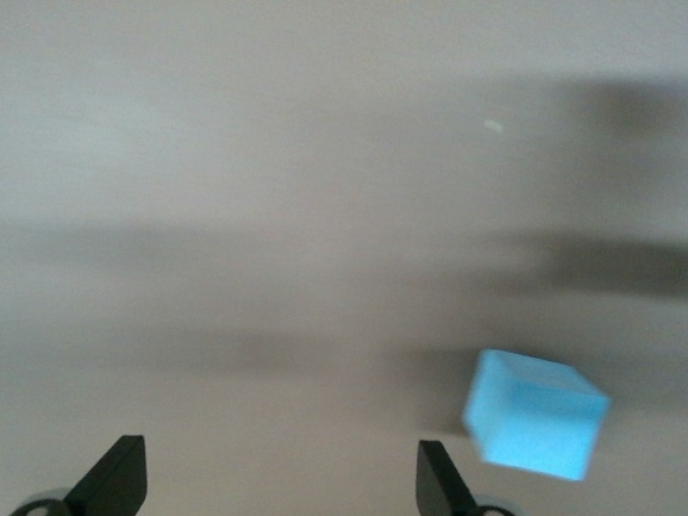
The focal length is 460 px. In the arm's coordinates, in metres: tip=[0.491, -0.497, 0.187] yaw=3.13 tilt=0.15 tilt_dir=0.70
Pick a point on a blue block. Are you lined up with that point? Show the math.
Blue block: at (533, 414)
Where the gripper would land: (325, 327)
Error right in the image ~ 0.131 m
Error up in the image ~ -0.035 m
Image right, in the arm's axes = (cos(yaw), sin(yaw)) = (cos(3.13), sin(3.13)) = (-1.000, 0.012)
Image up, in the arm's axes = (-sin(yaw), cos(yaw)) = (-0.012, -1.000)
Move = error right * image right + error up * image up = 0.131 * (-1.000, 0.012) + (-0.035) * (-0.012, -1.000) = (-0.131, 0.037) m
Goal = tip + move = (0.491, -0.497) + (-0.131, 0.037) = (0.360, -0.460) m
Length of the move = sqrt((-0.131)**2 + 0.037**2) = 0.136 m
Lined up (within 0.02 m)? 0.136 >= 0.02, so no
